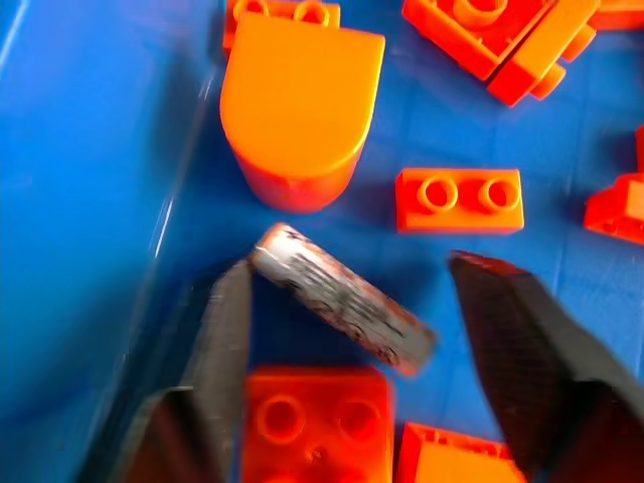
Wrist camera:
depth check: the point at (308,175) vs the point at (384,165), which is farther
=> point at (384,165)
distance the point at (557,369) and the point at (384,165)
In inches, please. Just the number.
=> 2.9
For this image, is the point at (232,217) less than 6.8 inches away from the camera?
=> yes
Report the depth value at the point at (557,369). In inches, please. Just the number.
=> 2.4
I'm checking: the point at (181,119) further than 2.2 inches from the camera?
=> yes
Kindly provide the distance between the point at (232,217) and the point at (181,119). In inches, please. Just the number.
=> 1.2
From the point at (179,217), how far is the point at (605,219)? In inches, please. Just the number.
=> 4.7
What is the depth value of the point at (179,217)? In inches, please. Just the number.
=> 4.3
